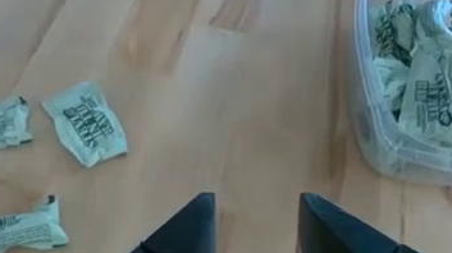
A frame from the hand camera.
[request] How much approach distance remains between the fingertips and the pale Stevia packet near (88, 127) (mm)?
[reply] about 120 mm
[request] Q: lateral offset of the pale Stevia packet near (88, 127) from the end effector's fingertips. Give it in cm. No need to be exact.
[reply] left by 9 cm
